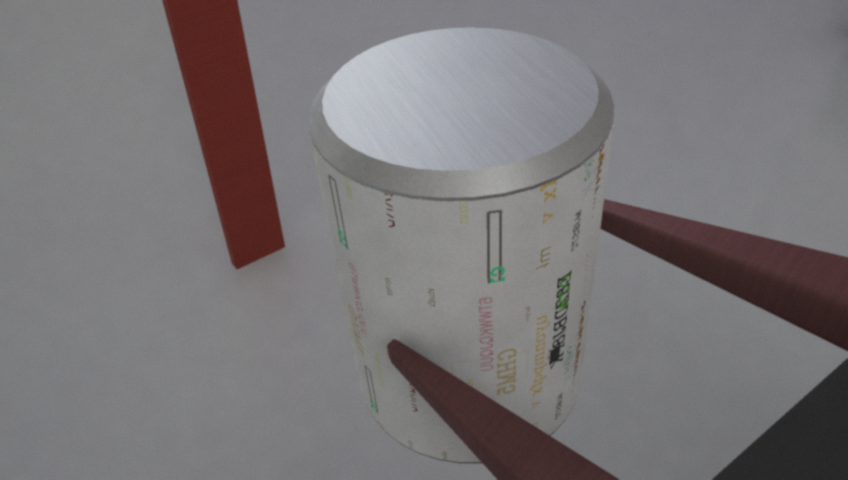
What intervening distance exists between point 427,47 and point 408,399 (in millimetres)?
97

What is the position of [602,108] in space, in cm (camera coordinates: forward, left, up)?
(16.6, -4.1, 3.0)

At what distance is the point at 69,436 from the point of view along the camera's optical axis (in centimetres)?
165.3

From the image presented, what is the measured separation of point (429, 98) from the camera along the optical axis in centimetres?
17.2

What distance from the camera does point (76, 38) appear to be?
10.596 ft

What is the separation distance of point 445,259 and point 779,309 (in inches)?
3.75

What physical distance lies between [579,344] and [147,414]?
1683 millimetres

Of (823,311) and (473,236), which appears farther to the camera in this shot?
(823,311)

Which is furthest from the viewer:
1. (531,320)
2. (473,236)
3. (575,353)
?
(575,353)

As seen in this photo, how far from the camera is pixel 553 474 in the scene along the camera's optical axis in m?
0.150

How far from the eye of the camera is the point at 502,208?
152mm

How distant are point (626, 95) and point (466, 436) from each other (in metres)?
2.768

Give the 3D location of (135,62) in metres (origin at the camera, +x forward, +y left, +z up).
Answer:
(3.043, 1.214, 0.747)

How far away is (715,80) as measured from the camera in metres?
2.832

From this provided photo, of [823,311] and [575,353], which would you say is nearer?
[823,311]

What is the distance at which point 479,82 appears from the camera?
176 mm

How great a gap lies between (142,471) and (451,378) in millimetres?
1611

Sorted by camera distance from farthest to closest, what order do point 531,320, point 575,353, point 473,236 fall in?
point 575,353
point 531,320
point 473,236

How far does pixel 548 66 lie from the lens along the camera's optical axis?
18.0 centimetres

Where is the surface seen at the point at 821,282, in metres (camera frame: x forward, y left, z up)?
(0.183, -0.101, -0.011)

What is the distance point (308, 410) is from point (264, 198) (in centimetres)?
61.3

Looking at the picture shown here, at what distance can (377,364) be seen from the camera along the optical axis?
203 mm
